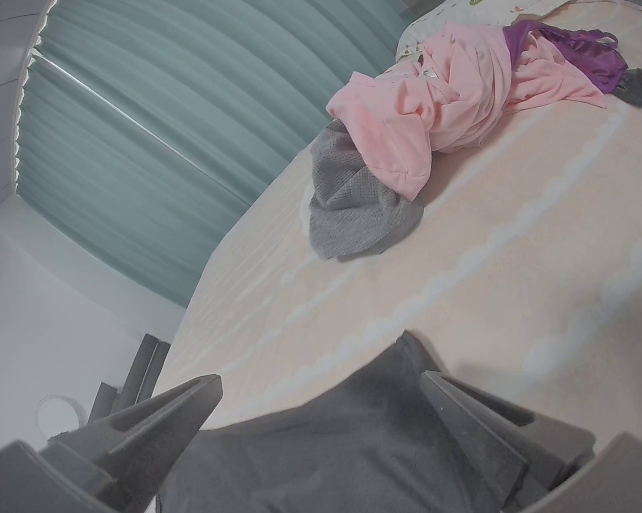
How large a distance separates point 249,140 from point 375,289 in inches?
53.95

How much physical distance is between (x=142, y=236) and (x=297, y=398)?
221.1cm

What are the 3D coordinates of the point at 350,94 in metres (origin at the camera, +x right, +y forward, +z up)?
(0.029, 0.190, 0.161)

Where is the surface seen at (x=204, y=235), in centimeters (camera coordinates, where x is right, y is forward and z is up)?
(-97.0, 169.0, 18.5)

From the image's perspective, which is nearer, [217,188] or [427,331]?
[427,331]

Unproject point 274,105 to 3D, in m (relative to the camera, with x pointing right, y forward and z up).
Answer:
(-0.258, 1.104, 0.869)

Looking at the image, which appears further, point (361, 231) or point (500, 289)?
point (361, 231)

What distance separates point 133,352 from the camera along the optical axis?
164.3cm

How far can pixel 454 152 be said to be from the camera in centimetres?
19.9

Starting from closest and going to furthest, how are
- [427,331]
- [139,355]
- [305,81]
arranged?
[427,331], [305,81], [139,355]

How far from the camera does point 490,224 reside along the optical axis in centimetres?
13.4

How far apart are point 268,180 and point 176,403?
4.890ft

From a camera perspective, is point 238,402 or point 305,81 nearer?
point 238,402

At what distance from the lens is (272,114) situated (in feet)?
3.73

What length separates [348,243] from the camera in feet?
0.69

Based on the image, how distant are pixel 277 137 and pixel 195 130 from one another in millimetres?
531

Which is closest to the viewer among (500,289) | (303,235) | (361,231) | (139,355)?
(500,289)

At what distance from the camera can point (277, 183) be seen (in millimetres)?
929

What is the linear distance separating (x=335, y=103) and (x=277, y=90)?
1176 mm

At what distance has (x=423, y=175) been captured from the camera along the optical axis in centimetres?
16.8

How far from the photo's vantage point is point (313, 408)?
14.4 centimetres

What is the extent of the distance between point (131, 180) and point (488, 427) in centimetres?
207.1

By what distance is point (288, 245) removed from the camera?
0.39 metres
